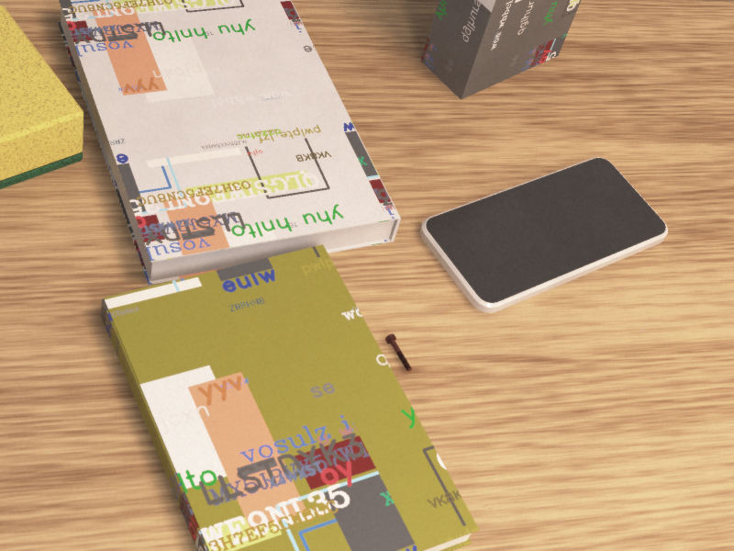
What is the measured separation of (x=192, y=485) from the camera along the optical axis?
22.47 inches

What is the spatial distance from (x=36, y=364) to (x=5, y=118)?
0.137m

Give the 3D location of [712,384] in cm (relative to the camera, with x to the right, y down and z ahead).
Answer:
(19.1, 6.0, 68.9)

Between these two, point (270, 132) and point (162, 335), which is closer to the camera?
point (162, 335)

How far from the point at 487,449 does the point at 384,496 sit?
2.83 inches

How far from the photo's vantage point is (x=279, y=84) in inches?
29.10

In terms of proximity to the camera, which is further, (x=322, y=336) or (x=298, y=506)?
(x=322, y=336)

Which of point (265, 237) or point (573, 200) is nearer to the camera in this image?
point (265, 237)

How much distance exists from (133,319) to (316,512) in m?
0.136

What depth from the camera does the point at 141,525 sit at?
1.869ft

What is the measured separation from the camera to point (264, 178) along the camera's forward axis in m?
0.690

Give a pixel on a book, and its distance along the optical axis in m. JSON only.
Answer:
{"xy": [282, 413], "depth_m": 0.604}

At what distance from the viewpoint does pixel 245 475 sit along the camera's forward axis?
0.579 meters

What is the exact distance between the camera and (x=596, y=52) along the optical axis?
0.851 metres

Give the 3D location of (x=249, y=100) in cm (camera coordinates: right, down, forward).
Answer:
(-6.9, -10.2, 72.6)

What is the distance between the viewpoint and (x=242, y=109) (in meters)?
0.720

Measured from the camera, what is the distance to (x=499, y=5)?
2.423ft

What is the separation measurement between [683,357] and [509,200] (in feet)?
0.444
